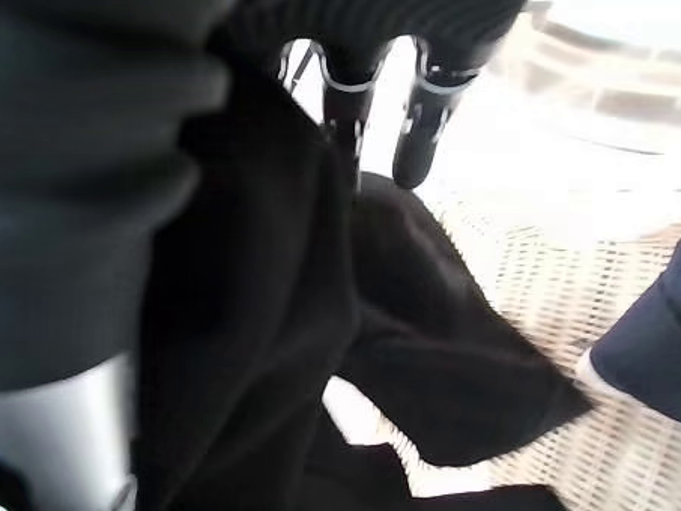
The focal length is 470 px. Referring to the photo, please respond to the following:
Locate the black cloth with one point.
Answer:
(319, 423)

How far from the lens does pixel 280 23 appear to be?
0.079 meters

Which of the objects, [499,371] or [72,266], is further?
[499,371]

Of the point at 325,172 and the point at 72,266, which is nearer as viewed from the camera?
the point at 72,266

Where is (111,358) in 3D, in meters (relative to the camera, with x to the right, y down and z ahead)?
(-0.033, 0.015, 0.064)

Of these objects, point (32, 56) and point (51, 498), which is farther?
point (51, 498)

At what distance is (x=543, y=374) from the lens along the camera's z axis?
0.625 feet

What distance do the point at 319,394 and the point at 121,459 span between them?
0.046 m

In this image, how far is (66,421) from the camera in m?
0.061

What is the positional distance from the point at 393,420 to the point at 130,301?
0.458 ft

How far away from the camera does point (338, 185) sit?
0.329 ft

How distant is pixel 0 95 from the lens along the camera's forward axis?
0.042m

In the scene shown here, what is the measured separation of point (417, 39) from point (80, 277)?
7.0 centimetres

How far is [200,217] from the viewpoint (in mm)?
79

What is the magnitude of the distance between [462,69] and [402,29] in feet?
0.071

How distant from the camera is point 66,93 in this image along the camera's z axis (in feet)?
0.147

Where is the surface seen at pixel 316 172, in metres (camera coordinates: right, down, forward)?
(-0.005, -0.016, 0.095)

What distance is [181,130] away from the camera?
0.075m
